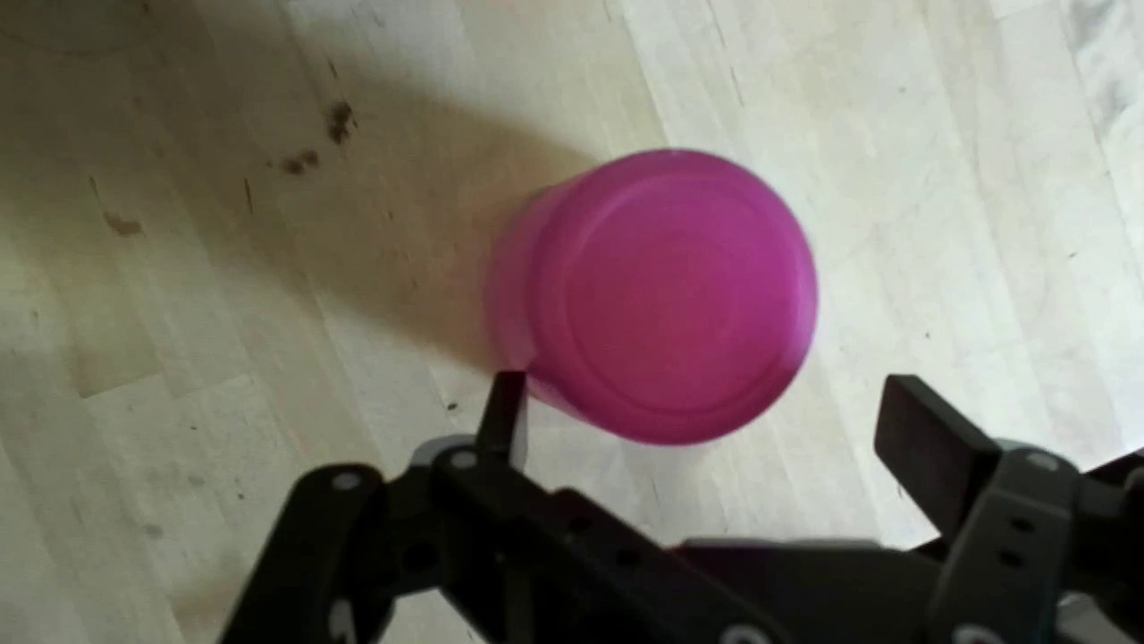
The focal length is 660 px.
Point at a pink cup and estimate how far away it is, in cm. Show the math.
Location: (653, 293)
Opposite edges: (593, 423), (720, 158)
Apparent size = sqrt((720 - 593)^2 + (423 - 158)^2) = 294 px
Physical size ≈ 5.7 cm
Depth = focal length * physical size / apparent size = 660 * 5.7 / 294 = 12.8 cm
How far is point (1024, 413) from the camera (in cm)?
22.5
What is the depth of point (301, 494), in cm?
10.4
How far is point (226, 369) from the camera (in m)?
0.193
